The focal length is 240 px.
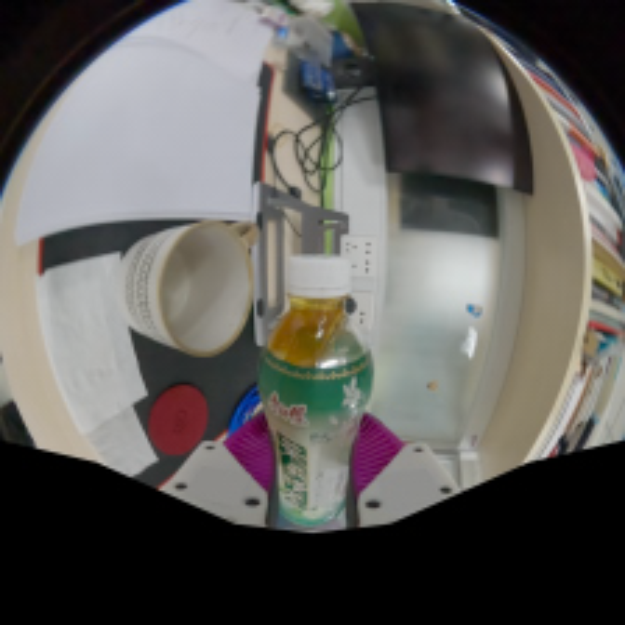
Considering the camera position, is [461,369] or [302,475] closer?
[302,475]

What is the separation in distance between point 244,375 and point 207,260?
189 mm

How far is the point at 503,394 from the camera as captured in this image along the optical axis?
401 millimetres

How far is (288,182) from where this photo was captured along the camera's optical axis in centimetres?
36.9

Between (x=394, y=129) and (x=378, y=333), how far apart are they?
16.69 inches

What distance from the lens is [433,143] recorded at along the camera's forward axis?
32.3cm

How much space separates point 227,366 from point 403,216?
0.44m

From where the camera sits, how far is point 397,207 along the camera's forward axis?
0.47m

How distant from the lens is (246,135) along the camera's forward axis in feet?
0.80

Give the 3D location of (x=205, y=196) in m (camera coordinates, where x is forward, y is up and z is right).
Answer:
(0.212, 0.118, -0.111)

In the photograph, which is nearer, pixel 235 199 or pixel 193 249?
pixel 193 249

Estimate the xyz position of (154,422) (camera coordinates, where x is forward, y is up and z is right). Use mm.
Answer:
(181, -108, -154)

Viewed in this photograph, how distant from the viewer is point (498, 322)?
0.41 m

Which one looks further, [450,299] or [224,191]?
[450,299]

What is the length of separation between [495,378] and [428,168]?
0.47m

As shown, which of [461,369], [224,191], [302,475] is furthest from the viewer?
[461,369]

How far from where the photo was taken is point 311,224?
14.57 inches

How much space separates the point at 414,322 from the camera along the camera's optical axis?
0.50 m

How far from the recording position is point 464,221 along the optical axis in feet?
1.36

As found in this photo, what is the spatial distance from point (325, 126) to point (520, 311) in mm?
591

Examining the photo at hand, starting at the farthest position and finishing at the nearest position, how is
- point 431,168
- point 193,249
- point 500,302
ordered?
point 500,302 → point 431,168 → point 193,249

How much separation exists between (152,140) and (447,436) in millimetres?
785

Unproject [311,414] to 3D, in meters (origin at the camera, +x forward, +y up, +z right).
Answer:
(0.091, -0.041, -0.001)
